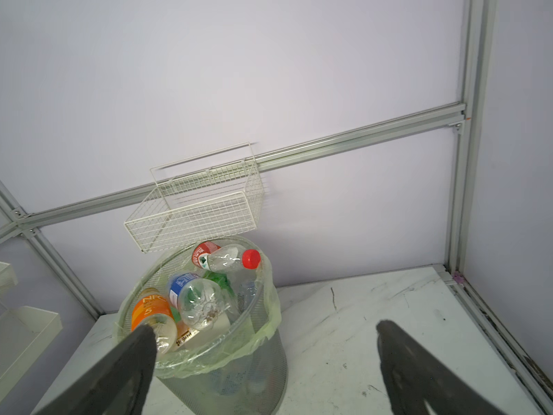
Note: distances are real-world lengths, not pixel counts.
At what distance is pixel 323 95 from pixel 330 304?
492 mm

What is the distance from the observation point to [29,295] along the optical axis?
659 mm

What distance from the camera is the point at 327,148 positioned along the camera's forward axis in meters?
0.531

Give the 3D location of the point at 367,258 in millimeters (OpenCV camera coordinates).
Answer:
(261, 137, 694)

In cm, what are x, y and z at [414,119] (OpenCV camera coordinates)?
(27.6, -16.7, 48.2)

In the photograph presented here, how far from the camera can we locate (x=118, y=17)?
427 mm

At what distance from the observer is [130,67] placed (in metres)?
0.467

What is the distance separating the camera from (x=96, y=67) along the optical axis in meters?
0.469

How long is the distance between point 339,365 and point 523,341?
36.4cm

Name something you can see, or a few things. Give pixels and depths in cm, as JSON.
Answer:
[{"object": "orange-labelled bottle", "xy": [150, 312], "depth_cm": 34.1}]

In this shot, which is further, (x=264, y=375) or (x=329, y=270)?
(x=329, y=270)

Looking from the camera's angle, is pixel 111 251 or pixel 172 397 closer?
pixel 172 397

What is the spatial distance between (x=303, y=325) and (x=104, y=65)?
730mm

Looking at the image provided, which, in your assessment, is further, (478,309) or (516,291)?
(478,309)

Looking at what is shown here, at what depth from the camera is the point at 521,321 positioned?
1.622 ft

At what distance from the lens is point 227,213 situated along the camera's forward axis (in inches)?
23.91

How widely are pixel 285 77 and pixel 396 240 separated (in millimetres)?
492

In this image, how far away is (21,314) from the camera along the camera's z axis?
23.10 inches
